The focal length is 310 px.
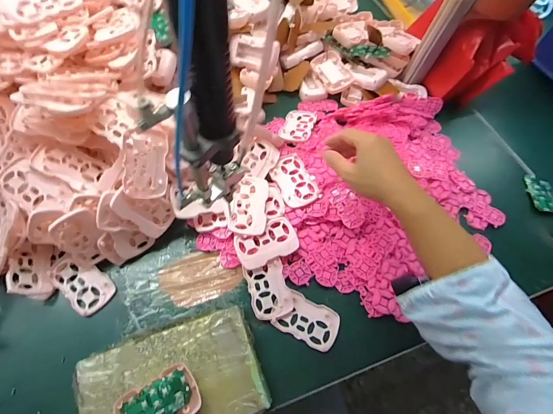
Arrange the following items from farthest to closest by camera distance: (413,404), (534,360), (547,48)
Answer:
(413,404) > (547,48) > (534,360)

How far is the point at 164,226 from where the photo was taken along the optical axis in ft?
1.41

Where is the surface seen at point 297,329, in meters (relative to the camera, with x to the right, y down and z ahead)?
(0.026, 0.163, 0.417)

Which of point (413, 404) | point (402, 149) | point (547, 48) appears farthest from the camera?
point (413, 404)

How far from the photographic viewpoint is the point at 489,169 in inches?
24.65

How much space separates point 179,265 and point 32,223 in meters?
0.19

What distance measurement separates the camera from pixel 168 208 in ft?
1.42

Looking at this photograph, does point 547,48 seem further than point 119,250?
Yes

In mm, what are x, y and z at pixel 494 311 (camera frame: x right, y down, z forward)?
(197, 95, 303)

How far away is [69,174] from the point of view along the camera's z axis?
380 mm

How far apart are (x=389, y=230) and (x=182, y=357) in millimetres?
335

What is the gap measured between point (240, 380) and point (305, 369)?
0.288 ft

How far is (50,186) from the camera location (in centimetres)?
36.7

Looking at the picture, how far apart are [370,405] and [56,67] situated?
1.25 metres

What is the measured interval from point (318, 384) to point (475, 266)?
22.9 cm

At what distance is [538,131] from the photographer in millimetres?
728

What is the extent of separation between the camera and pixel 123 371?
350 mm

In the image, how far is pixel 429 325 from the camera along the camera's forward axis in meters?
0.35

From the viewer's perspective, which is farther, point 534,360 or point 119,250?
point 119,250

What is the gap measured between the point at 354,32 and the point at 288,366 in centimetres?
64.4

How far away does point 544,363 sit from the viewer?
284 mm

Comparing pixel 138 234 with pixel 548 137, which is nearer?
pixel 138 234

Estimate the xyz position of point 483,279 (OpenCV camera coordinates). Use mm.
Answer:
(197, 70, 318)
